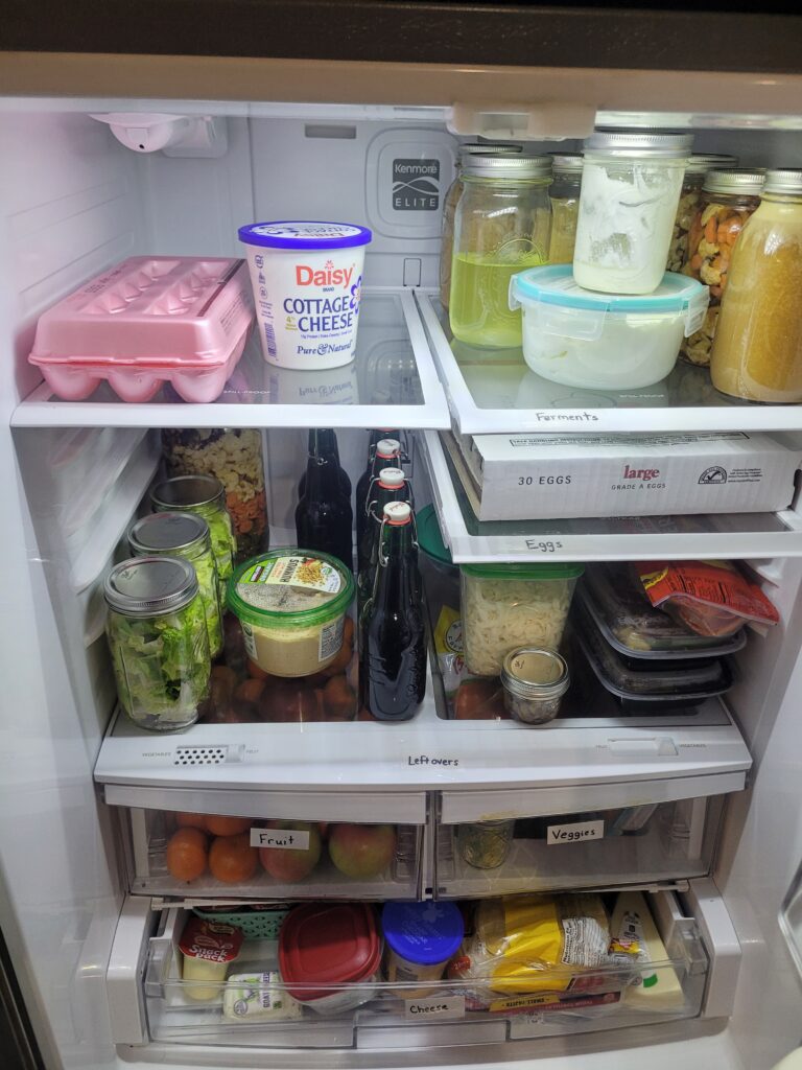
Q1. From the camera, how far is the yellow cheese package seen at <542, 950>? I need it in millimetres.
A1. 1162

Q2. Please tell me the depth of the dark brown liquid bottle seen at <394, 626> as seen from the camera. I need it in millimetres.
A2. 1089

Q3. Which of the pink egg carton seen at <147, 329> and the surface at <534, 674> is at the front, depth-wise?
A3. pink egg carton seen at <147, 329>

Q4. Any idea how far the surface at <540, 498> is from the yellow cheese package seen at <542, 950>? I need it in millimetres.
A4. 475

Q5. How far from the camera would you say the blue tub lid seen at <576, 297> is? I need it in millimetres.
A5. 962

